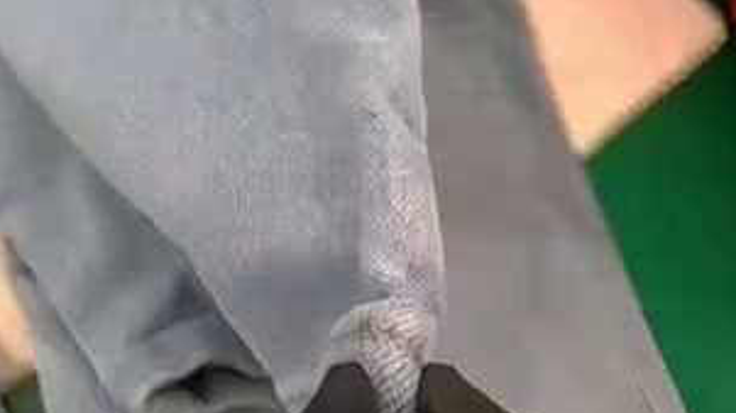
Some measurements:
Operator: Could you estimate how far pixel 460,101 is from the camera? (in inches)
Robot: 13.7 inches
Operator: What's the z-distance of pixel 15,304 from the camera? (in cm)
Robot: 25.0 centimeters
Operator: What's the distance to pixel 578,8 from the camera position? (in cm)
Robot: 39.3 centimeters
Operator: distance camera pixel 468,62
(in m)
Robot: 0.358 meters
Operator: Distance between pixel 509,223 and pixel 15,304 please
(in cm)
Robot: 19.3 centimeters
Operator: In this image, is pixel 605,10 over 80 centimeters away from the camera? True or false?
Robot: false
